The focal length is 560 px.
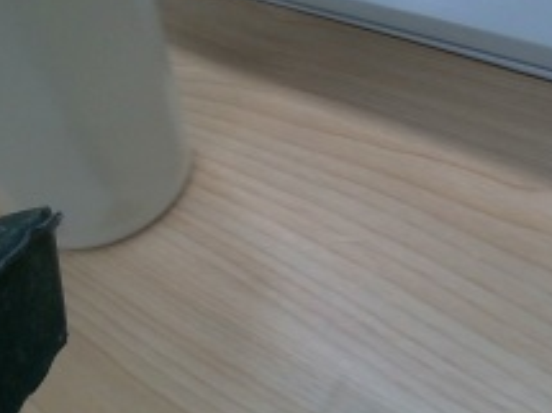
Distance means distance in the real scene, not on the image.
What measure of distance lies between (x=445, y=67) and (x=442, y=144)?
0.046 m

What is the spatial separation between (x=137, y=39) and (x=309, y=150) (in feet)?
0.257

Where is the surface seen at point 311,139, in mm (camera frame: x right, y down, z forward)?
(14, -26, 215)

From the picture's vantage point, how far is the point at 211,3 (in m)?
0.290

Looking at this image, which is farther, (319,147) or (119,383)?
(319,147)

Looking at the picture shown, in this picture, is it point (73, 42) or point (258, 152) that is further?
point (258, 152)

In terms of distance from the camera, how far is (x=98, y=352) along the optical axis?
0.171m

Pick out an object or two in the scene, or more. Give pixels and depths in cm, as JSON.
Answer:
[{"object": "cup wall", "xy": [19, 62], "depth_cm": 13.7}]

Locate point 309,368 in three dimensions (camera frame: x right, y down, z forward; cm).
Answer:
(0.9, 4.5, 15.8)

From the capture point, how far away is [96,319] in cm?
17.9

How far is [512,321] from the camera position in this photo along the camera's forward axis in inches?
6.16

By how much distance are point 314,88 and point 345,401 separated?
0.132 m

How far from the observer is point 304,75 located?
0.789 feet

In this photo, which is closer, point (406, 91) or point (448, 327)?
point (448, 327)

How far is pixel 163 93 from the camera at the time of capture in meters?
0.179

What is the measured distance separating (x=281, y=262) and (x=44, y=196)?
7.6 cm

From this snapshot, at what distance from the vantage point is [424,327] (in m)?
0.160

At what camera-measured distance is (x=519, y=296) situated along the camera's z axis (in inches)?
6.33
